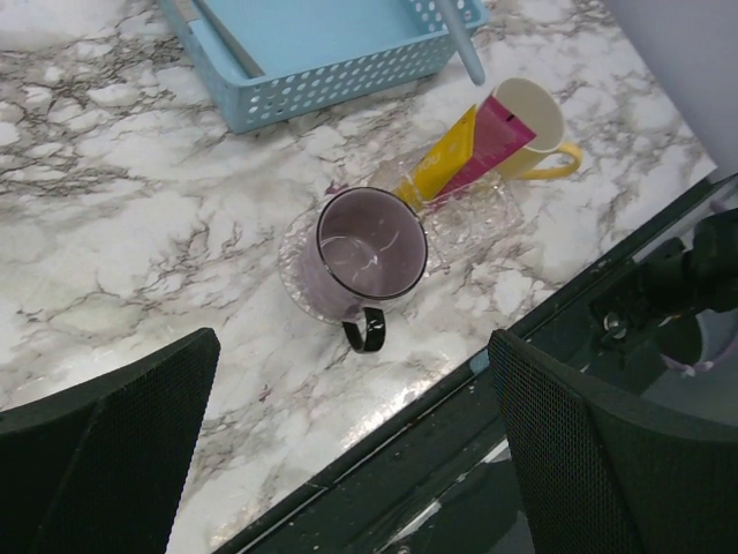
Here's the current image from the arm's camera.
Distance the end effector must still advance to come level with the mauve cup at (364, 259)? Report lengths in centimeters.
20.2 centimeters

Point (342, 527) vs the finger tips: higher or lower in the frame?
lower

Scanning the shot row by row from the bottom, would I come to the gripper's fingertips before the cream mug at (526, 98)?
yes

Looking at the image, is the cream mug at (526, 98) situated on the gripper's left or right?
right

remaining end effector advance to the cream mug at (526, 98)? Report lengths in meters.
0.336 meters

